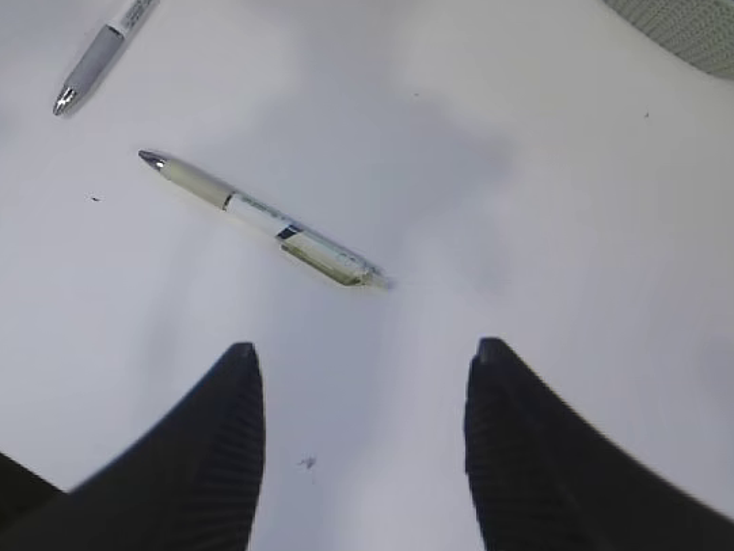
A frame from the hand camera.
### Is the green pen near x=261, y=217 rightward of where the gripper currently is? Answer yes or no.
No.

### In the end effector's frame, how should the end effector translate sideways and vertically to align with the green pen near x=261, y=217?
Go 0.049 m to the left and 0.071 m down.

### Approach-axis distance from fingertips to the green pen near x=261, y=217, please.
I'd say 0.220 m.

